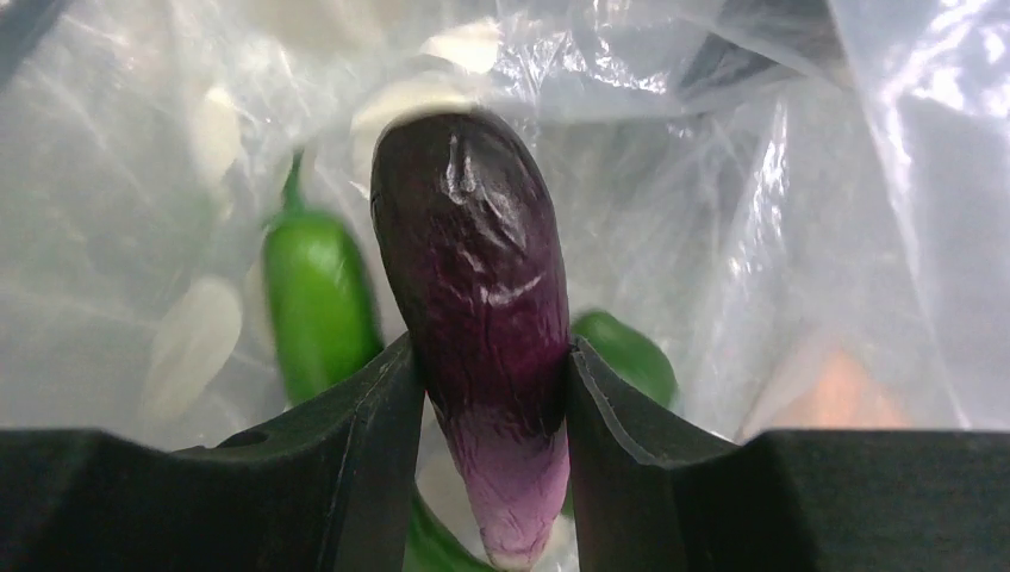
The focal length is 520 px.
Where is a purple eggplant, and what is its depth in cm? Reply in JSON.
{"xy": [465, 221], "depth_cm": 10.4}
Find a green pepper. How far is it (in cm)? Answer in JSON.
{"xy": [320, 304], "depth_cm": 15.2}
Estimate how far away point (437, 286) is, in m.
0.110
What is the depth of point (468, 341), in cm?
11.6
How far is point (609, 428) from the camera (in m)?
0.082
